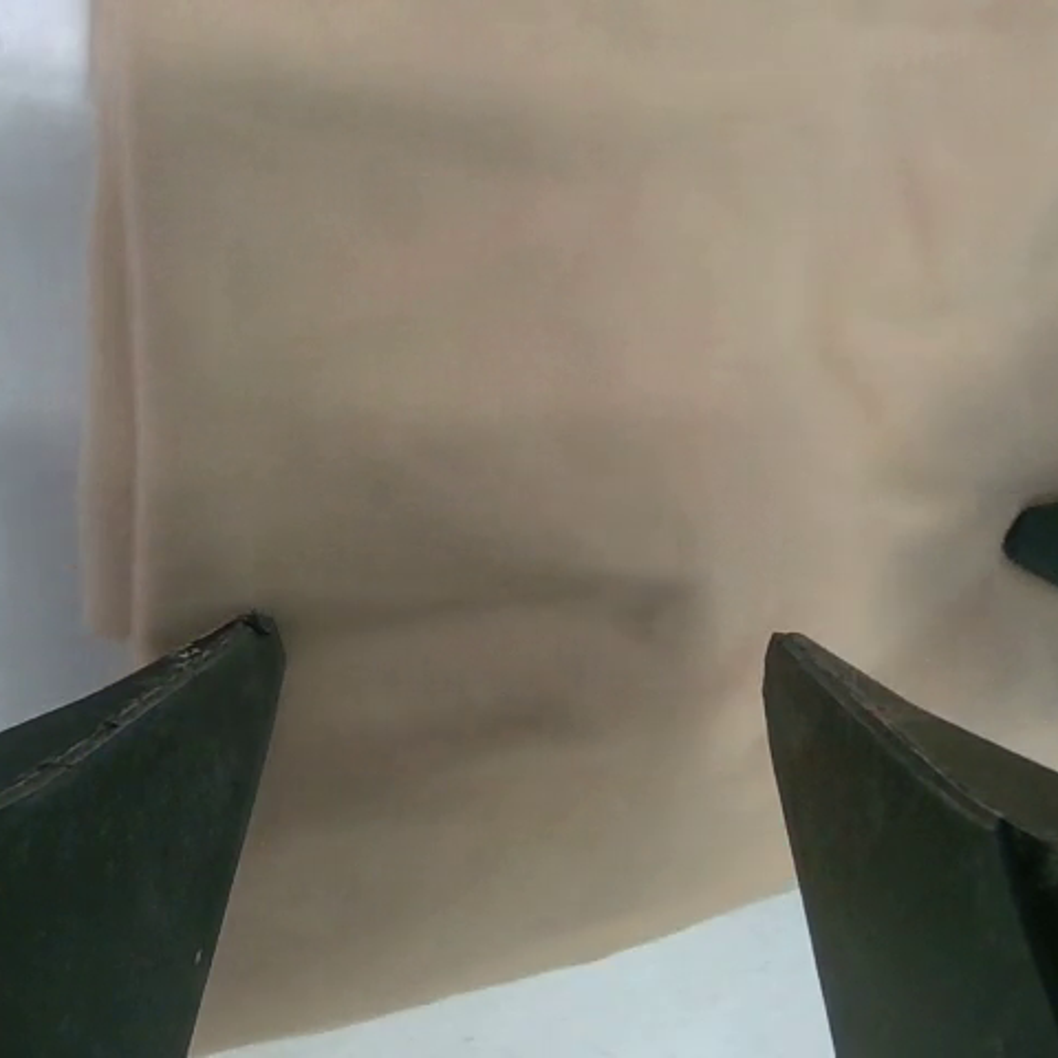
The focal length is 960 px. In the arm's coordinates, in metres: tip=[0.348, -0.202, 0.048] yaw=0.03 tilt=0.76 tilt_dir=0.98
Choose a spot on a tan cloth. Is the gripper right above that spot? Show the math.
Tan cloth: pixel (633, 303)
Where the gripper would land: (433, 584)
Error right in the image ~ 0.041 m
Error up in the image ~ 0.050 m
Image right, in the arm's axes = (cos(yaw), sin(yaw)) = (cos(0.03), sin(0.03)) = (1.000, 0.030)
Image up, in the arm's axes = (-sin(yaw), cos(yaw)) = (-0.030, 1.000)
Move = error right * image right + error up * image up = 0.041 * (1.000, 0.030) + 0.050 * (-0.030, 1.000) = (0.040, 0.051) m
New position = tip + move = (0.348, -0.202) + (0.040, 0.051) = (0.388, -0.151) m
Distance to move = sqrt(0.040**2 + 0.051**2) = 0.065 m
Lined up (within 0.02 m)? 0.065 >= 0.02, so no
